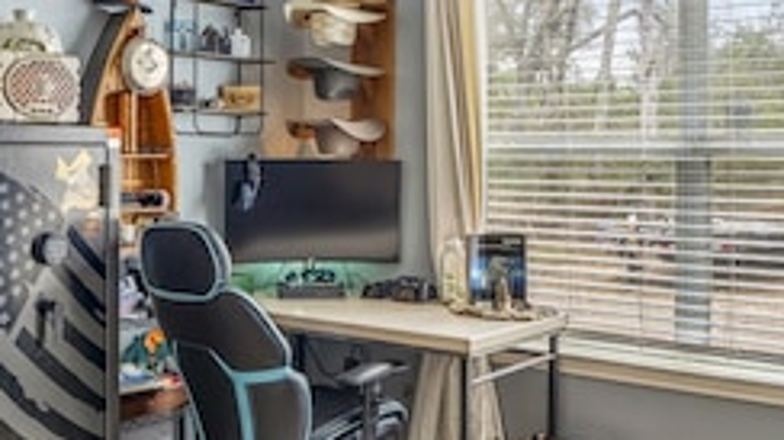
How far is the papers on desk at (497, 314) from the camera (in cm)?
329.5
